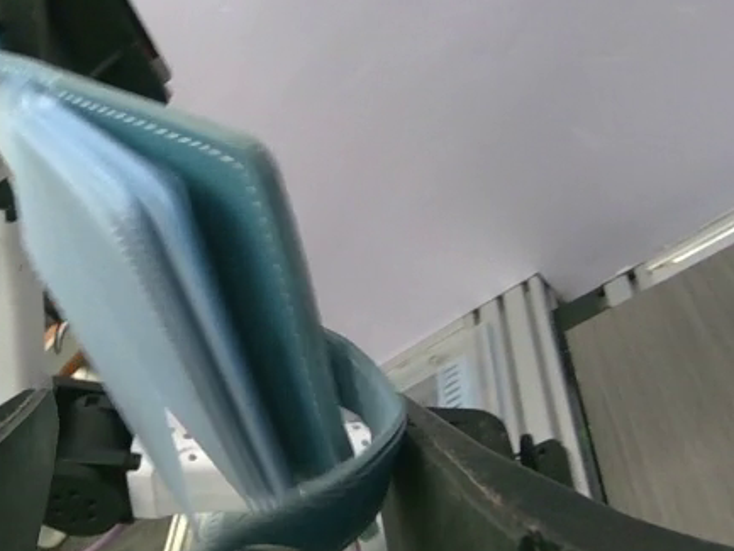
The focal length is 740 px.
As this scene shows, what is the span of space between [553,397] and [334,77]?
0.34 metres

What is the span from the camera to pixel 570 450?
0.62m

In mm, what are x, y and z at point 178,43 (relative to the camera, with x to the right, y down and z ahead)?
(-169, -208, 646)

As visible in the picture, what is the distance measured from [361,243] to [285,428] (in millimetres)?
658

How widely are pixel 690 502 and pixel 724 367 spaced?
0.11m

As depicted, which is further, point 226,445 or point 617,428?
point 617,428

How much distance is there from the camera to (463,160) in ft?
2.36

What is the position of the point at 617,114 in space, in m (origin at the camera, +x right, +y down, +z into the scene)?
(0.210, -0.137, 0.690)

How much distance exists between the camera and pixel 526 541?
0.08m

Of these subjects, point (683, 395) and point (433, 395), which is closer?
point (683, 395)

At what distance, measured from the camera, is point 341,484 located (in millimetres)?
118

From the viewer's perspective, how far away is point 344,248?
30.83 inches

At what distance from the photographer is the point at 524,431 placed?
666 millimetres

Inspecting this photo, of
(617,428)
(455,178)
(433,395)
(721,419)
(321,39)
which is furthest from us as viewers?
(433,395)

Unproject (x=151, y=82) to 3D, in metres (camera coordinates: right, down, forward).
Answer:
(-0.076, -0.069, 0.254)

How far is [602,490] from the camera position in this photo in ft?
1.95

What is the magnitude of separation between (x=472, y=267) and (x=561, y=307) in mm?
95

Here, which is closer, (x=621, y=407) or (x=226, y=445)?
(x=226, y=445)

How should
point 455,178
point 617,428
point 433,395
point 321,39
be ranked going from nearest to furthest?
point 617,428
point 321,39
point 455,178
point 433,395

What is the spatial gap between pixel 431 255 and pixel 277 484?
2.201 feet

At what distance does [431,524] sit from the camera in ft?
0.35

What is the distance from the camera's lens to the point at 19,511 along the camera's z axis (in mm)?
111

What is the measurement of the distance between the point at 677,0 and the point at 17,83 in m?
0.61
